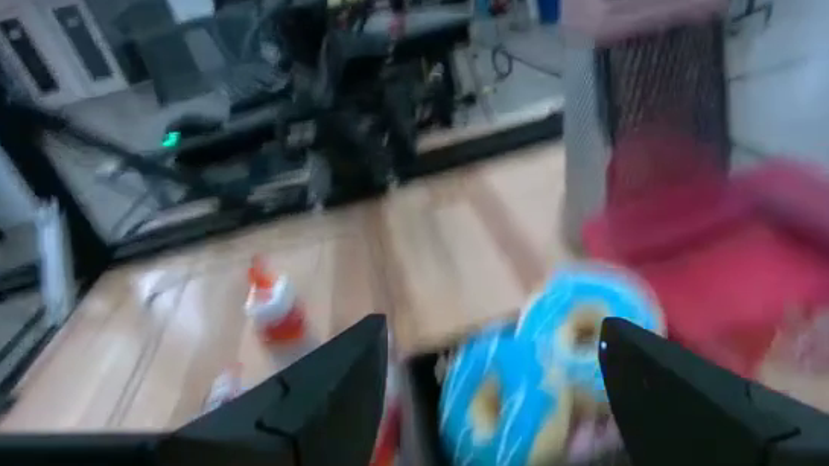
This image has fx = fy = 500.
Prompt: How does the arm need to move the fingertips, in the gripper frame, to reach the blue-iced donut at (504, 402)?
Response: You'd move 0.018 m right, 0.105 m down and 0.113 m forward.

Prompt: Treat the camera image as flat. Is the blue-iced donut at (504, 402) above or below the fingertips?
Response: In the camera image, the blue-iced donut at (504, 402) is below the fingertips.

